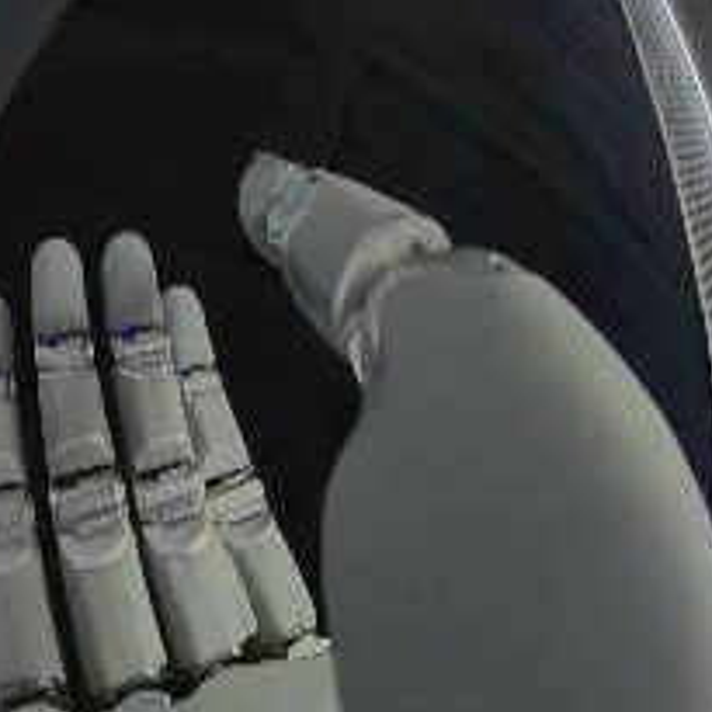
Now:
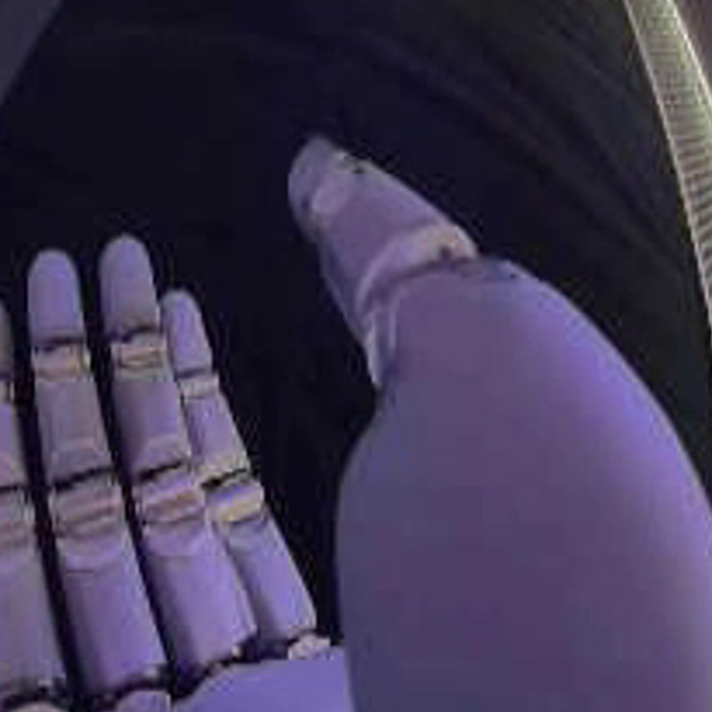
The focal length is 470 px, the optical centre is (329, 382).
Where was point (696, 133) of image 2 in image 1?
[697, 151]
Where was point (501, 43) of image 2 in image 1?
[504, 58]
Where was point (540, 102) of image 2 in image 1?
[542, 117]
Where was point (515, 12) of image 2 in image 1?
[518, 27]
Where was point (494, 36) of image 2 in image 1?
[497, 51]
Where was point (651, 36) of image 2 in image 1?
[653, 53]
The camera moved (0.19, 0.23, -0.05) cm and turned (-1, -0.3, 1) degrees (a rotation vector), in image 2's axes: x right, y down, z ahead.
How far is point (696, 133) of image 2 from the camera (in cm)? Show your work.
In image 1: (697, 151)
Lens distortion: too large to triangulate
Estimated depth ≈ 119.7 cm
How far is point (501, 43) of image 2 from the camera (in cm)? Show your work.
In image 1: (504, 58)
Lens distortion: too large to triangulate
Estimated depth ≈ 91.3 cm
